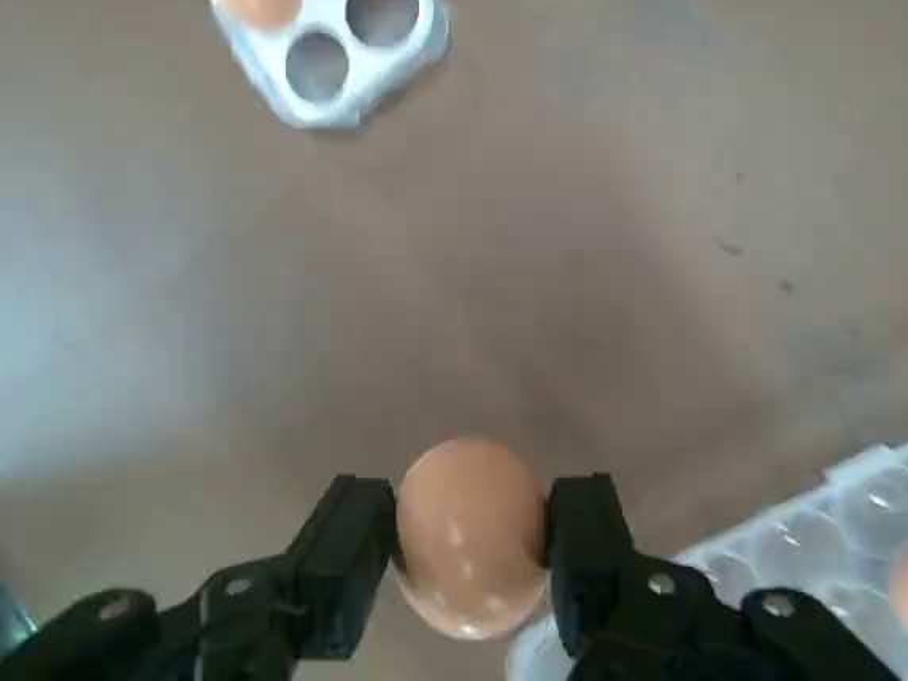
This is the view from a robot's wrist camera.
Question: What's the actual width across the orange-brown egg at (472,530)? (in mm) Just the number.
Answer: 30

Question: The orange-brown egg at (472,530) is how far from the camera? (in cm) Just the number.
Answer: 12.5

